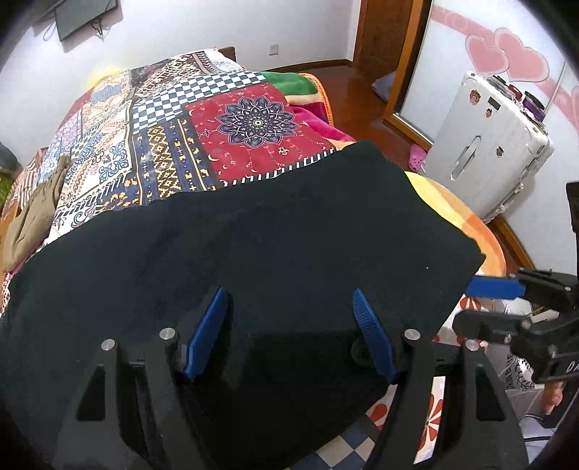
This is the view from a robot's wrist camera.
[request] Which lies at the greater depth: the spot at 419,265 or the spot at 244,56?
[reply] The spot at 244,56.
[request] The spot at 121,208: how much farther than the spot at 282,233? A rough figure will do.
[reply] 5 centimeters.
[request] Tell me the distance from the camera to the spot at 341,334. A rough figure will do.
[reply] 11 centimeters.
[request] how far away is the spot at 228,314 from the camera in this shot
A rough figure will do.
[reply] 11 centimeters.
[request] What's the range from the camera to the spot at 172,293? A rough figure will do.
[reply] 11 centimeters.
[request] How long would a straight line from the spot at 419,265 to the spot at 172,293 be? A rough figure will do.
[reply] 16 centimeters.
